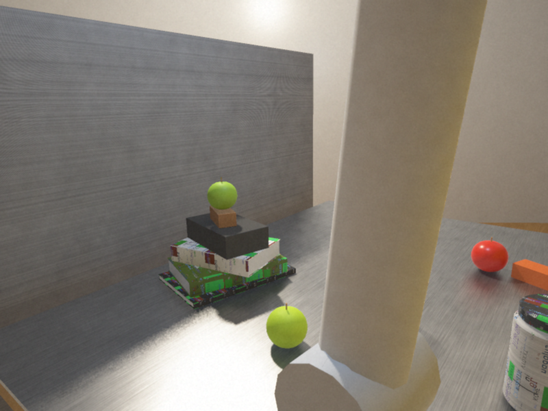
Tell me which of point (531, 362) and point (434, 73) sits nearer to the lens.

point (434, 73)

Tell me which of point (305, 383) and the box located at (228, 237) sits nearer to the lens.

point (305, 383)

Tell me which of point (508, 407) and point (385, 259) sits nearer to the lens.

point (385, 259)

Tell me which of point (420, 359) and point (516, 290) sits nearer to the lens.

point (420, 359)

